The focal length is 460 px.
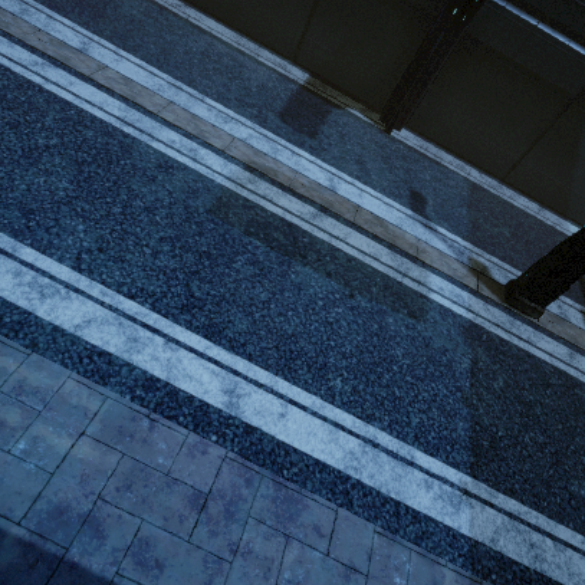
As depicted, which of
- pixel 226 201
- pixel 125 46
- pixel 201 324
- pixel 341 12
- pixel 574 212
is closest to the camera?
pixel 201 324

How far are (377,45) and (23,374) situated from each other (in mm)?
10197

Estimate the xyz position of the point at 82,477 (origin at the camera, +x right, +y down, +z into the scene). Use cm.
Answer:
(-177, 157, 378)

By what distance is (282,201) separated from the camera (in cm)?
752

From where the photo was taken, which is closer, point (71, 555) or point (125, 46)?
point (71, 555)

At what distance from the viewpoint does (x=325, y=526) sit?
4355 millimetres

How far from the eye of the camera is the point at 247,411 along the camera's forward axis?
4.81 metres

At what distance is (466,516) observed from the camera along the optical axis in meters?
5.07

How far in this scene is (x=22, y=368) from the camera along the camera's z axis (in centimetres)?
415

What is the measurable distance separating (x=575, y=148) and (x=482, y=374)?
7.28 meters

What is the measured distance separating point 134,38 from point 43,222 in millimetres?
5592

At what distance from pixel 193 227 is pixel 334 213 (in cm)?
269

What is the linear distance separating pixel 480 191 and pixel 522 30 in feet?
10.7

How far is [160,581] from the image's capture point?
354cm

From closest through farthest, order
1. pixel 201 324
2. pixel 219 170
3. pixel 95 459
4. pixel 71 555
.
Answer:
pixel 71 555
pixel 95 459
pixel 201 324
pixel 219 170

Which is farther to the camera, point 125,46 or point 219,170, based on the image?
point 125,46

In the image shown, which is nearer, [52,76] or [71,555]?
[71,555]

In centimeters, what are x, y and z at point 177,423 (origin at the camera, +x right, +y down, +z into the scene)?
(-113, 128, 442)

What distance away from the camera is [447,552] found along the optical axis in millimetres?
4698

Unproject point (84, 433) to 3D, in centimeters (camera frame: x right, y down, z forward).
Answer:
(-187, 126, 401)

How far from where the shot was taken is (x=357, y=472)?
488cm

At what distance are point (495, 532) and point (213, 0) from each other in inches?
473

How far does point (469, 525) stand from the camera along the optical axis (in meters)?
5.01
